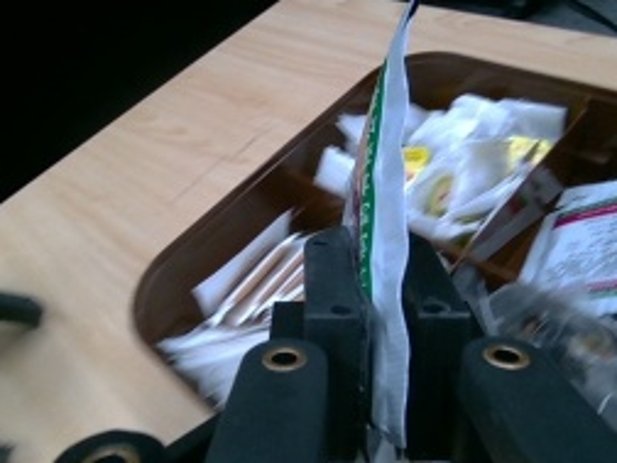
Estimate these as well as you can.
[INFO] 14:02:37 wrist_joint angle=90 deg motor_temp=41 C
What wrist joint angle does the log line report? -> 90 degrees
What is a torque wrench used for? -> It is used to tighten a bolt or nut to a specific torque.
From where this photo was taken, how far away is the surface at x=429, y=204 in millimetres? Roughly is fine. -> roughly 278 millimeters
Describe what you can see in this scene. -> A black gripper is holding a thin packet, seen edge-on, with white and green on it. Behind it, a brown tray with divided compartments sits on a light wooden surface and holds many small packets, mostly white, some with yellow or red markings.
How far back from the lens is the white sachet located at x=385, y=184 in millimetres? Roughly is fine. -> roughly 86 millimeters
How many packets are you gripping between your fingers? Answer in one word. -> One
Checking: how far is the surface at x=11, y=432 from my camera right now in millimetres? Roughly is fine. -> roughly 309 millimeters
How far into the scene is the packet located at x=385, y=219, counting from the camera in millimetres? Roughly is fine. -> roughly 85 millimeters
